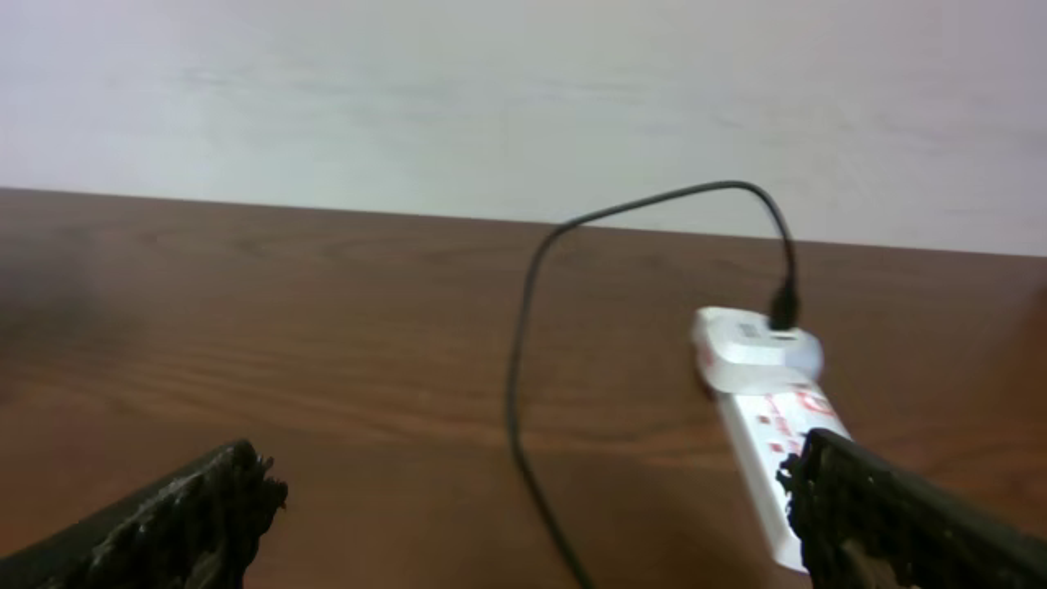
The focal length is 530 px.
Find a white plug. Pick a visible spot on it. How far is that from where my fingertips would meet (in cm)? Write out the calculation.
Where the fingertips would meet: at (517, 487), depth: about 9.5 cm
White plug: at (758, 362), depth: about 32.8 cm
Ahead = object depth - fingertip depth = 32.8 - 9.5 = 23.3 cm
Right of the fingertips: about 14.9 cm
Down from the fingertips: about 0.9 cm
Straight-line distance = sqrt(ahead^2 + right^2 + down^2) = sqrt(23.3^2 + 14.9^2 + 0.9^2) = 27.7 cm
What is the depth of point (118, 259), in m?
0.527
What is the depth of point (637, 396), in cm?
36.8
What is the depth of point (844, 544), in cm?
8.1
